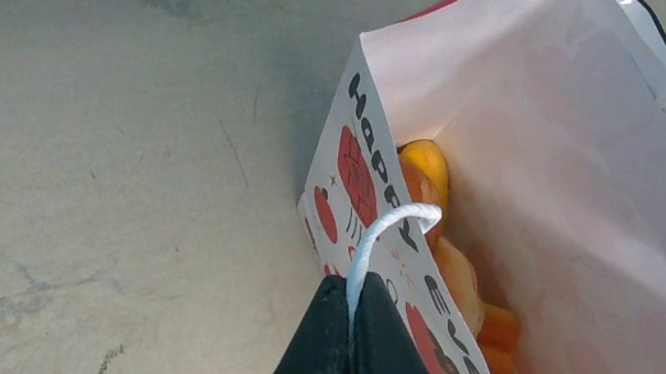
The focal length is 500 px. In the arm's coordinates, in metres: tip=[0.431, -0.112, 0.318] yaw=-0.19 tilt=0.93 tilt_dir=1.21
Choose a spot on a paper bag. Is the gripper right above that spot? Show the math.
Paper bag: pixel (540, 93)
Where the gripper would land: (263, 346)
Gap right in the picture: about 0.124 m
Gap up in the picture: about 0.116 m
Picture right, in the arm's axes = (cos(yaw), sin(yaw)) = (cos(-0.19), sin(-0.19)) = (0.982, -0.189)
Picture up, in the arm's axes = (-sin(yaw), cos(yaw)) = (0.189, 0.982)
Move = gap right * picture right + gap up * picture up = 0.124 * (0.982, -0.189) + 0.116 * (0.189, 0.982) = (0.144, 0.090) m
Target = tip + move = (0.431, -0.112) + (0.144, 0.090) = (0.575, -0.022) m
Length of the move = sqrt(0.144^2 + 0.090^2) = 0.170 m
Lined up (within 0.02 m)? 0.170 >= 0.02, so no
